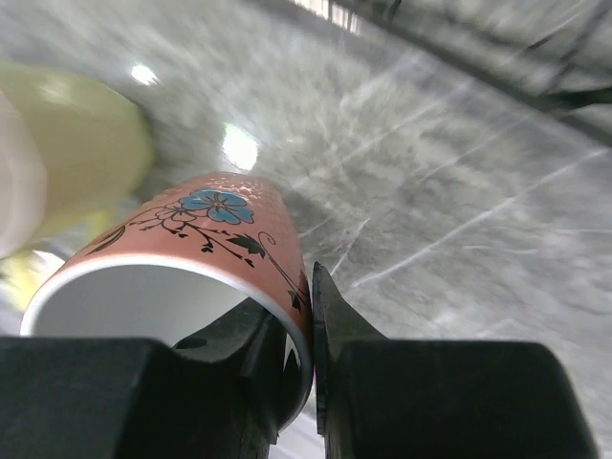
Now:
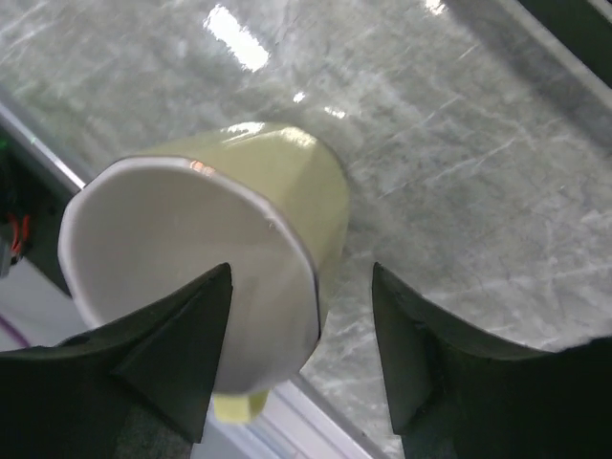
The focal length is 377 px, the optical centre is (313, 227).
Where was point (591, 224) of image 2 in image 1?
[348, 106]
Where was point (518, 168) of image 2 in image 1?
[276, 75]
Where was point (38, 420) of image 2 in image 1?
on the gripper
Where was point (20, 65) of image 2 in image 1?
out of view
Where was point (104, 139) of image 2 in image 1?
out of view
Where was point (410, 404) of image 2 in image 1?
on the gripper
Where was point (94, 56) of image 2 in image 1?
out of view
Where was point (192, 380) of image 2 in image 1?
on the gripper
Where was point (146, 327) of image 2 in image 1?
on the gripper
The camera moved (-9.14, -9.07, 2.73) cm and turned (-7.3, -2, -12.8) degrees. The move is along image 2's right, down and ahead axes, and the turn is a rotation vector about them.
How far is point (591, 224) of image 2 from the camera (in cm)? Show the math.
In image 1: (348, 106)
Lens distortion: small
Corrected for the turn = (348, 106) rotated by (7.3, 2, 12.8) degrees = (396, 63)
Shift in x = 396 - 591 = -195 px
Pixels from centre = 396 - 313 = 83 px
Depth = (focal length × move right - pixels from centre × move ahead) / shift = (377 × (-9.14) - 83 × 2.73) / (-195) = (-3445.78 - 226.59) / (-195) = -3672.37 / (-195) = 18.8 cm
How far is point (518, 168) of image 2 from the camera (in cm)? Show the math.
In image 1: (276, 75)
Lens distortion: small
Corrected for the turn = (276, 75) rotated by (7.3, 2, 12.8) degrees = (330, 13)
Shift in x = 330 - 518 = -188 px
Pixels from centre = 330 - 313 = 17 px
Depth = (focal length × move right - pixels from centre × move ahead) / shift = (377 × (-9.14) - 17 × 2.73) / (-188) = (-3445.78 - 46.41) / (-188) = -3492.19 / (-188) = 18.6 cm
